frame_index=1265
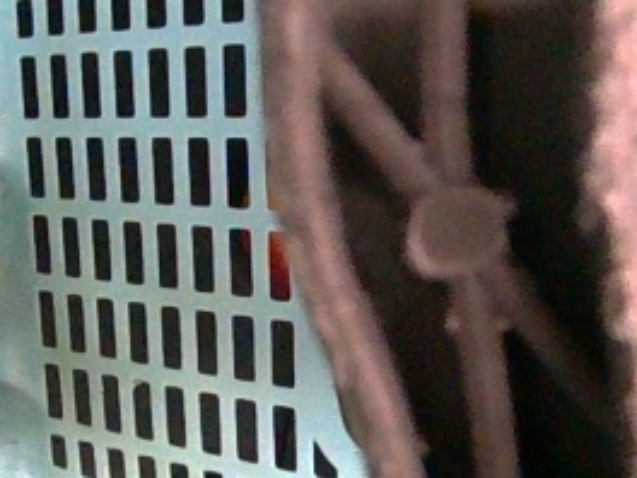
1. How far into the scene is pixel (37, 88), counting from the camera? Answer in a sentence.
The z-distance from the camera to pixel (37, 88) is 33.2 centimetres.
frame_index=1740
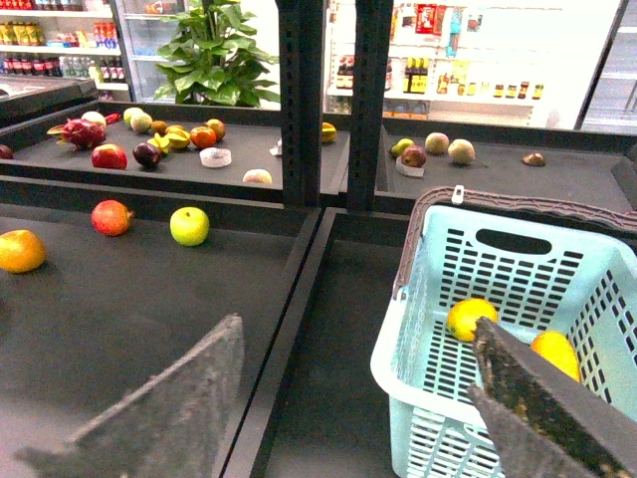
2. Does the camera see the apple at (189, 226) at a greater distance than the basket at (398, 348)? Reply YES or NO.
YES.
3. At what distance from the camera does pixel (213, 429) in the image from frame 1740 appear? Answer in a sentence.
Seen from the camera, pixel (213, 429) in the image from frame 1740 lies at a depth of 8.6 centimetres.
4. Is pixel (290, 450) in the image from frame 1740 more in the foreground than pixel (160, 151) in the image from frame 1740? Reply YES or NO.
YES.
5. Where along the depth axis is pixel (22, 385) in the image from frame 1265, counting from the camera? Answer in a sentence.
Pixel (22, 385) in the image from frame 1265 is at a depth of 35.0 centimetres.
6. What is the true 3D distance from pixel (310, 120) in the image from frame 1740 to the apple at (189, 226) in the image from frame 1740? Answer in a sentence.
The 3D distance between pixel (310, 120) in the image from frame 1740 and the apple at (189, 226) in the image from frame 1740 comes to 34.4 centimetres.
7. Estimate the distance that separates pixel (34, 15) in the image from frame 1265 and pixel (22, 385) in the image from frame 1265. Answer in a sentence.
Taking depth into account, pixel (34, 15) in the image from frame 1265 and pixel (22, 385) in the image from frame 1265 are 13.0 centimetres apart.
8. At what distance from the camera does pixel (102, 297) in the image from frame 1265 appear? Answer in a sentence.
The estimated depth of pixel (102, 297) in the image from frame 1265 from the camera is 32.1 centimetres.
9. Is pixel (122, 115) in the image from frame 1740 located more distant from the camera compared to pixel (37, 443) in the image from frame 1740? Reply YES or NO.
YES.
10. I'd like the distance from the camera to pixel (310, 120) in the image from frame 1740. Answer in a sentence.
From where the picture was taken, pixel (310, 120) in the image from frame 1740 is about 83.2 centimetres away.
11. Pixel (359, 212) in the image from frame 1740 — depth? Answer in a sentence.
The estimated depth of pixel (359, 212) in the image from frame 1740 from the camera is 89.6 centimetres.
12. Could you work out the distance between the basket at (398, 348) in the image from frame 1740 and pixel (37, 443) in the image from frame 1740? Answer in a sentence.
The basket at (398, 348) in the image from frame 1740 and pixel (37, 443) in the image from frame 1740 sit about 47.6 centimetres from each other.
